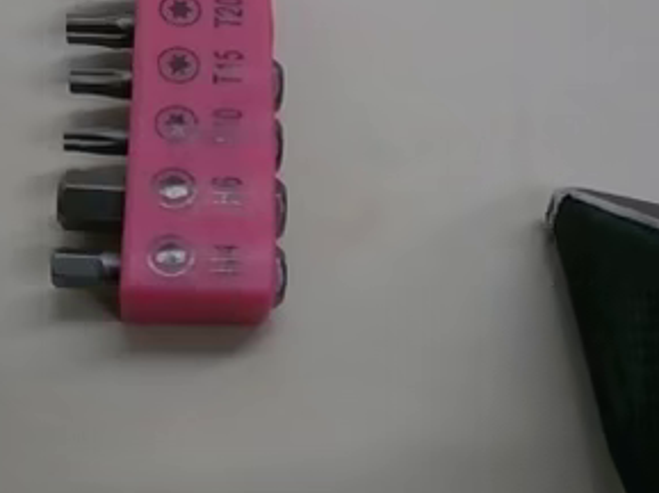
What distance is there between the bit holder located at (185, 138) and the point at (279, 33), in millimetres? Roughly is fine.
25 mm.

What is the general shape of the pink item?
The pink item is roughly a rectangular block.

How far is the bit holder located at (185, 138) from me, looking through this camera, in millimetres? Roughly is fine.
98 mm.

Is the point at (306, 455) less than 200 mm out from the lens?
Yes.

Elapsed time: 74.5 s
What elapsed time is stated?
The stated elapsed time is 74.5 s.

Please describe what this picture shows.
The picture shows a pink holder containing several metal screwdriver bits on a plain pale surface, with part of a dark object visible at the right edge.

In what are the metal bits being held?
The metal bits are held in the pink holder.

